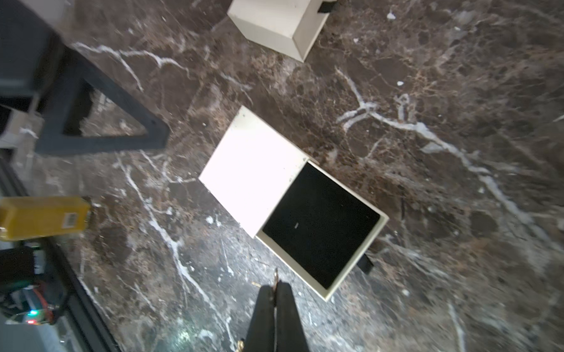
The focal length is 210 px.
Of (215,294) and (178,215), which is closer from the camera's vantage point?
(215,294)

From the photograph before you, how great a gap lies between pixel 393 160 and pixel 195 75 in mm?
241

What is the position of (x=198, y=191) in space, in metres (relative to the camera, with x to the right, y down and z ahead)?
(-0.100, 0.017, 0.247)

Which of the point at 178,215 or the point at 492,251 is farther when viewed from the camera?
the point at 178,215

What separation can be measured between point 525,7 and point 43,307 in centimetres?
64.4

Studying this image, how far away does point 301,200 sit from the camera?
18.2cm

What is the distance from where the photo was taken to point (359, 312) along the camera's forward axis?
17.9cm

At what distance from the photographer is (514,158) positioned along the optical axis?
152 mm

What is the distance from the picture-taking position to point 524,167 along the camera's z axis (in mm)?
150

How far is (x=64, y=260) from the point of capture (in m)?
0.34

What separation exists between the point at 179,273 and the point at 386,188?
24.2cm

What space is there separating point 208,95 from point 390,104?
0.641 ft

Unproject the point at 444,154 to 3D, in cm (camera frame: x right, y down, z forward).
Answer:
(12.3, -1.5, 16.6)

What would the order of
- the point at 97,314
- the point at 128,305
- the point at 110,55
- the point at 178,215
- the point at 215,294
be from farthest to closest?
the point at 110,55 → the point at 97,314 → the point at 128,305 → the point at 178,215 → the point at 215,294

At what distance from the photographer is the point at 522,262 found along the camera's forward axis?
0.482ft

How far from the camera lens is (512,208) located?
5.92 inches

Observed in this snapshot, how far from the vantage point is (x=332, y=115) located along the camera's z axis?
198 mm
